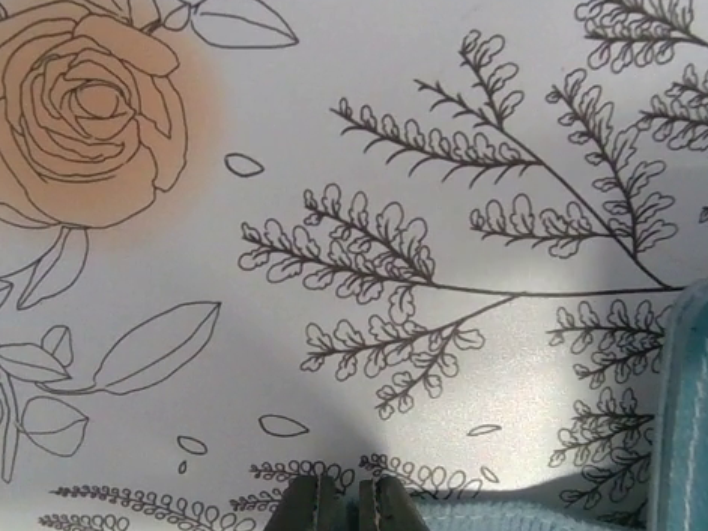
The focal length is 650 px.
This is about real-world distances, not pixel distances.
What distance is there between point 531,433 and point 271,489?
39mm

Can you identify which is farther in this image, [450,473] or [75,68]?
[450,473]

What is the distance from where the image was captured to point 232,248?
0.271ft

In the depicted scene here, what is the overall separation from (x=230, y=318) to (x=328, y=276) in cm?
1.4

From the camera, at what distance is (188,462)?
9.2 cm

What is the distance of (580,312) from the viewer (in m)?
0.090

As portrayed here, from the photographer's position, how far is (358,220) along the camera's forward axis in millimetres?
83

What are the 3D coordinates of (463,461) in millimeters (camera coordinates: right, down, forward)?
(16, 29, 96)

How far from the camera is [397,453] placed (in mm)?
95

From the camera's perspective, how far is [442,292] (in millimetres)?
87

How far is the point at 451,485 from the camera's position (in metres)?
0.098

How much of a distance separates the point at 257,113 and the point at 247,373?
0.035 m

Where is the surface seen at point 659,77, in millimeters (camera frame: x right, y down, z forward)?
(37, -23, 81)

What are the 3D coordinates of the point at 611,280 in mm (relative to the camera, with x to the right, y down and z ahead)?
(35, 2, 89)

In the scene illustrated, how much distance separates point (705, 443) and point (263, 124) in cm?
7.0

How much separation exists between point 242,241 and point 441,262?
0.026m

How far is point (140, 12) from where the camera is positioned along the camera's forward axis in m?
0.073

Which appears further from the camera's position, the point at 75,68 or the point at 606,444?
the point at 606,444

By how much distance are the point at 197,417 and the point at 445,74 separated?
0.056m

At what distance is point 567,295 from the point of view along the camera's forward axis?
3.51 inches
